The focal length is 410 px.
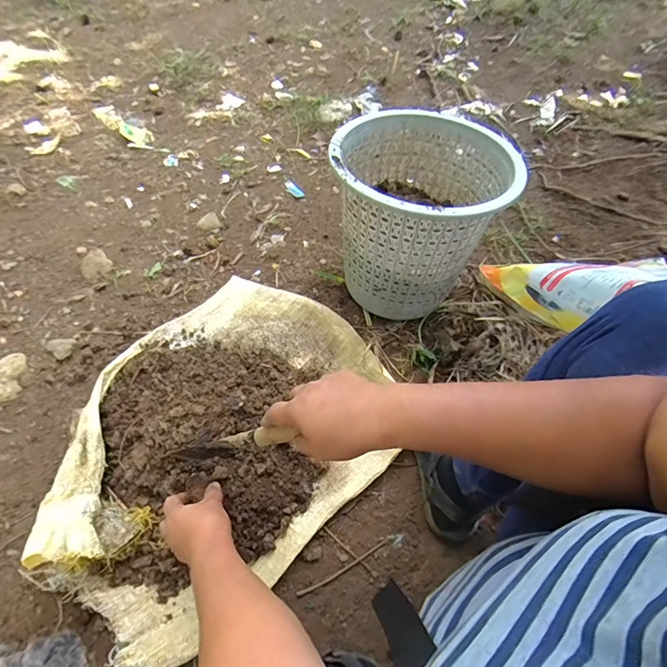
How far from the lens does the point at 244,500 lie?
0.60 m

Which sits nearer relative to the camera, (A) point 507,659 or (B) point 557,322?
(A) point 507,659

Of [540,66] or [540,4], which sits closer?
[540,66]

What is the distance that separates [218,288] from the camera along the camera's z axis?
0.84 meters

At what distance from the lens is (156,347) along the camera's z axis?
2.445 feet

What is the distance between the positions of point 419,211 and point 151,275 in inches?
22.71

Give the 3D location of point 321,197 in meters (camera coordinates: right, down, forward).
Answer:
(-0.030, -0.334, 1.012)

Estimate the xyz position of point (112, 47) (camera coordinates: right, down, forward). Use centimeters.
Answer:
(-80.1, -103.7, 149.3)

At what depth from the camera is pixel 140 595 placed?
0.55 meters

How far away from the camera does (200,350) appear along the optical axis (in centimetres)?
74.5

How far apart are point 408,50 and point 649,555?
5.869 ft

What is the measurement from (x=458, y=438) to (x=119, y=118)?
1.33 m

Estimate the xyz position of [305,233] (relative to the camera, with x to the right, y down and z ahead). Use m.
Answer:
(-0.064, -0.229, 0.944)

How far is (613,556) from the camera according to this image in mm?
202

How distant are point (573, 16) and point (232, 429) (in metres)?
2.16

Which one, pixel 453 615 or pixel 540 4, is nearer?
pixel 453 615

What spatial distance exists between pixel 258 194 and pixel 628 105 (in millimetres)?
1169

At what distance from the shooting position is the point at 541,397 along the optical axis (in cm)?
30.2

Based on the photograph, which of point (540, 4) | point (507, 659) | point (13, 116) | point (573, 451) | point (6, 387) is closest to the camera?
point (507, 659)

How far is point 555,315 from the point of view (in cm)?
71.3

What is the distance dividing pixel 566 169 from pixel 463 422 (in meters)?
1.11

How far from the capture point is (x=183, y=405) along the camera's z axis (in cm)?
64.2

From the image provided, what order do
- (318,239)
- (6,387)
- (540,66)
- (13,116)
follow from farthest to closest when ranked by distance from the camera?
(540,66) > (13,116) > (318,239) > (6,387)
